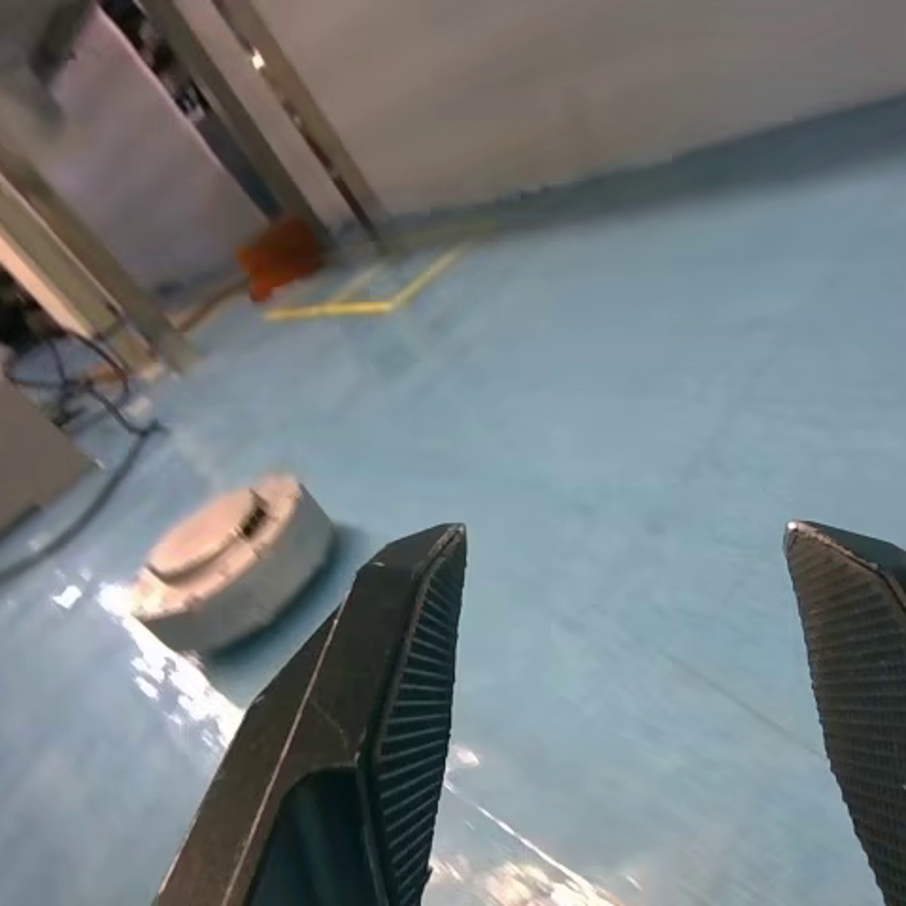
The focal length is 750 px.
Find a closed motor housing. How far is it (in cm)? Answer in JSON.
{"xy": [231, 561], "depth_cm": 31.8}
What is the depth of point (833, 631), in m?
0.090
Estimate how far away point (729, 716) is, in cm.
20.8
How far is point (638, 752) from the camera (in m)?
0.212
